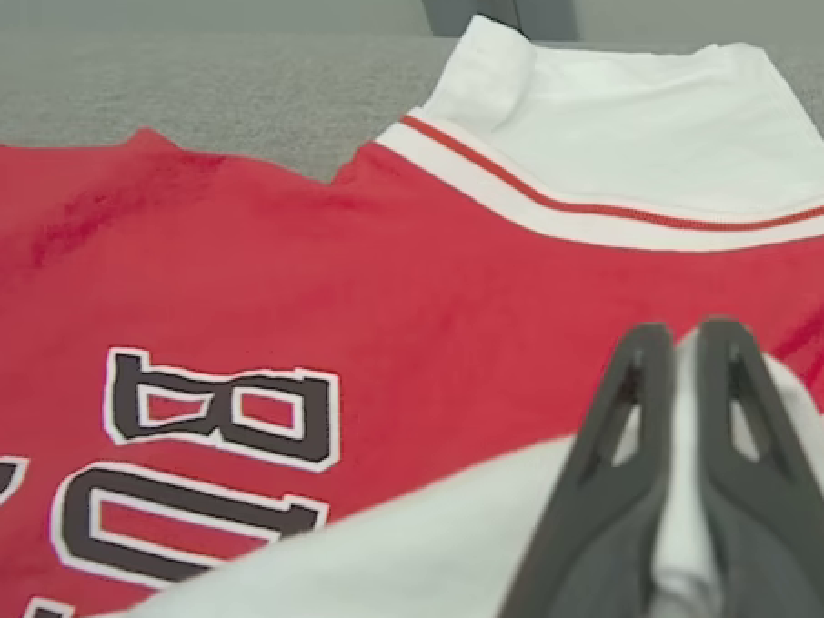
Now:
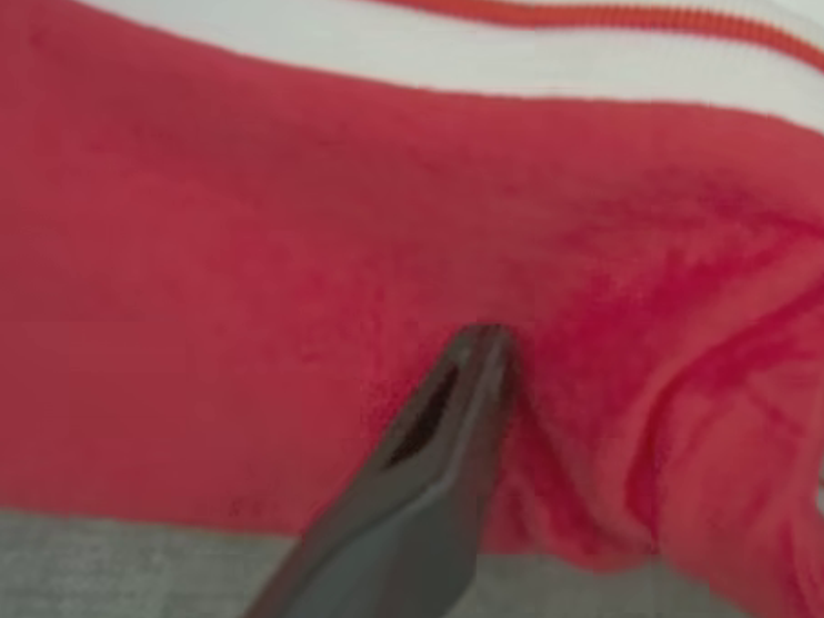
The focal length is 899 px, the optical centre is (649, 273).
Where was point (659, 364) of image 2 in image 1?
out of view
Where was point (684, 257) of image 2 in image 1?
out of view
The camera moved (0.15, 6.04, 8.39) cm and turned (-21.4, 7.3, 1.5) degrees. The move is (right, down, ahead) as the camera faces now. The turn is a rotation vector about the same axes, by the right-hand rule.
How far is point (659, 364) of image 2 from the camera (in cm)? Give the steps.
In image 1: out of view, so can't triangulate
Depth by eye ≈ 9.1 cm
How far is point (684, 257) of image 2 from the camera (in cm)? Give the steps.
In image 1: out of view, so can't triangulate
Depth by eye ≈ 9.8 cm
